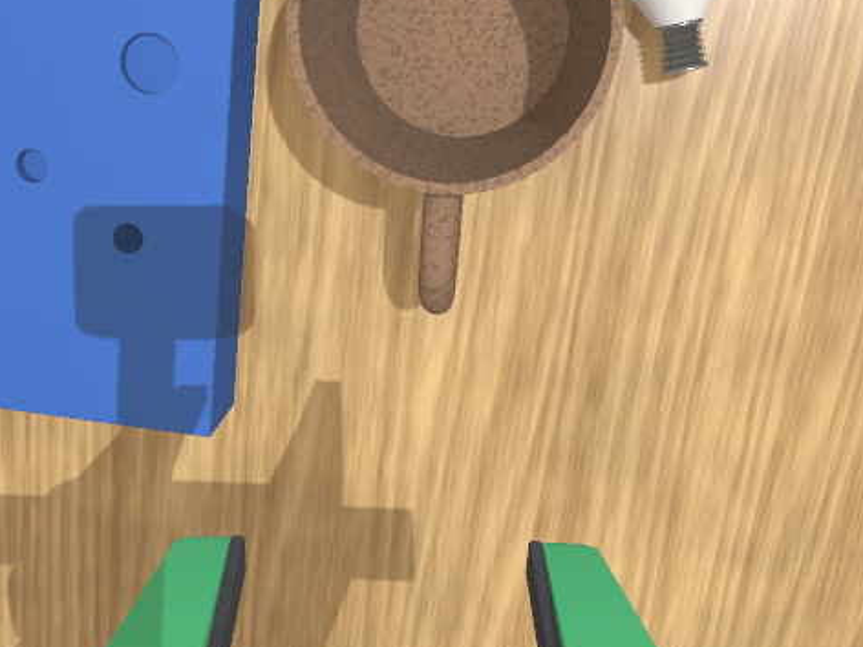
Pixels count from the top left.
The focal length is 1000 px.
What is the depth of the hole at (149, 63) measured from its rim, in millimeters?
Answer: 4 mm.
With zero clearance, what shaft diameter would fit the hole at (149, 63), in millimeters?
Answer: 18 mm.
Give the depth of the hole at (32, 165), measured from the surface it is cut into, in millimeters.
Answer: 6 mm.
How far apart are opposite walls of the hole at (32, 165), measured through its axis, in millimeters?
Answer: 11 mm.
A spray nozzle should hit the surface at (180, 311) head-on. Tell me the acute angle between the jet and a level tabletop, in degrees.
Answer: 90 deg.
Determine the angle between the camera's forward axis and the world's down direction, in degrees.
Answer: 16 deg.
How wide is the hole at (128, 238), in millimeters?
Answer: 10 mm.
